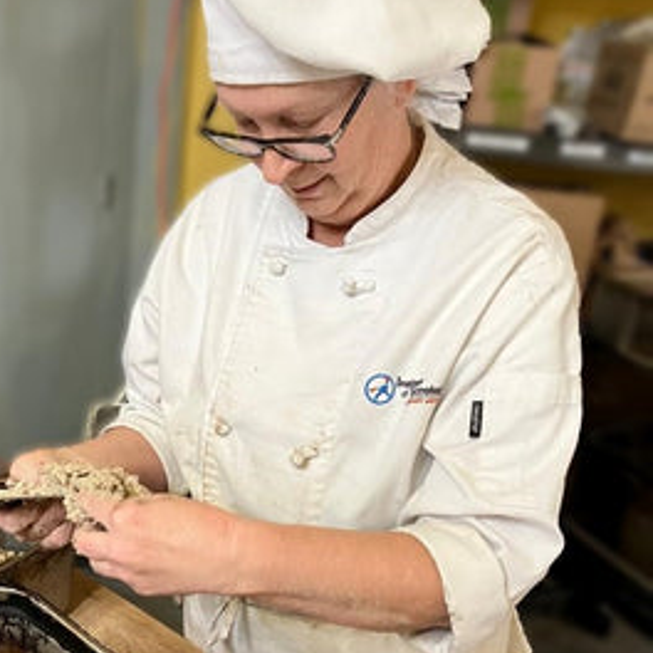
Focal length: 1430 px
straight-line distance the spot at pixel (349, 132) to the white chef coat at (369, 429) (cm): 25.8
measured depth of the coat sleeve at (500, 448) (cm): 115.7
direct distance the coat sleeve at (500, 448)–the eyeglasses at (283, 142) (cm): 30.3
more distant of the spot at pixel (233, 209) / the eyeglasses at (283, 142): spot at pixel (233, 209)
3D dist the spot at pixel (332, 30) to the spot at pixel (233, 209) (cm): 32.4
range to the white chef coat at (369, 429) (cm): 125.4
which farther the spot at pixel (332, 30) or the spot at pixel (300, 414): spot at pixel (300, 414)
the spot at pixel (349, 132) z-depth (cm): 115.2
